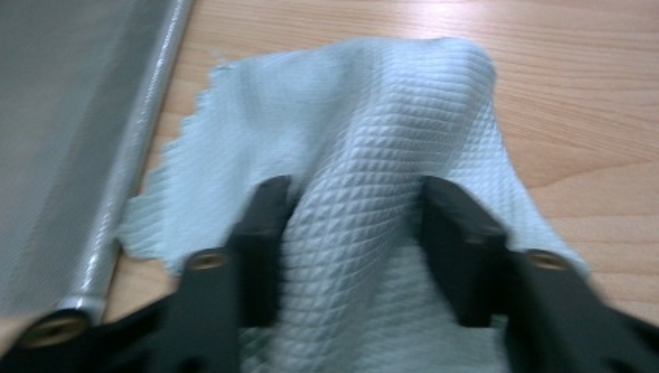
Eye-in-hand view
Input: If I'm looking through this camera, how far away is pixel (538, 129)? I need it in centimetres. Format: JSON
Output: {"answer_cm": 13.5}
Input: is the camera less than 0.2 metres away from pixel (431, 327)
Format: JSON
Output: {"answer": true}
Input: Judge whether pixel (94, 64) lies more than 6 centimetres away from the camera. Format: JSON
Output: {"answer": true}
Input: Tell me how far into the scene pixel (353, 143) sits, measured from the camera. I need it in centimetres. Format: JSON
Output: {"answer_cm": 8.4}
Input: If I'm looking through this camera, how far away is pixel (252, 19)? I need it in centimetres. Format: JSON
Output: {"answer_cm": 17.1}
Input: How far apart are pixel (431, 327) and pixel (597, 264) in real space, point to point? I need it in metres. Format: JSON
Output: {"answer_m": 0.067}
